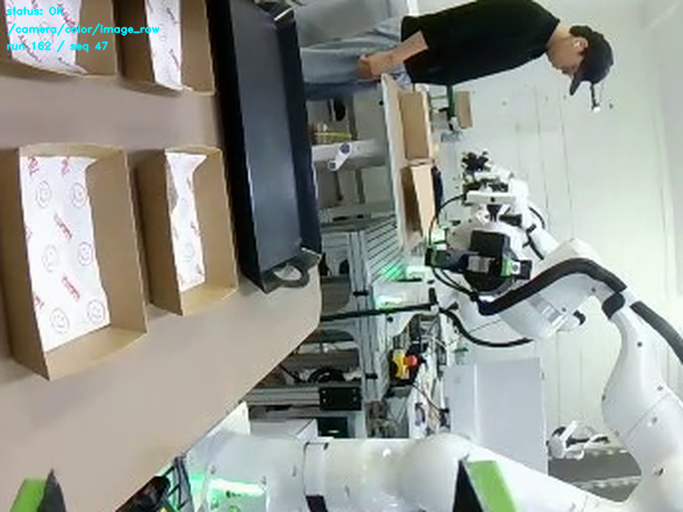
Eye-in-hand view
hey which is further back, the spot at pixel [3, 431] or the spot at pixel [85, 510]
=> spot at pixel [85, 510]
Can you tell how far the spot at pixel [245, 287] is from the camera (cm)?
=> 82.0
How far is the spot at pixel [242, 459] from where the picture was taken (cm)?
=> 99.1
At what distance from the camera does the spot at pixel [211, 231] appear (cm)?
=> 73.6
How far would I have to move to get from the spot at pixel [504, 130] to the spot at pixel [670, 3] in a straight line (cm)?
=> 141.7
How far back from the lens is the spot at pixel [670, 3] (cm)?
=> 414.5
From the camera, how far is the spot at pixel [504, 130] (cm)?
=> 462.8
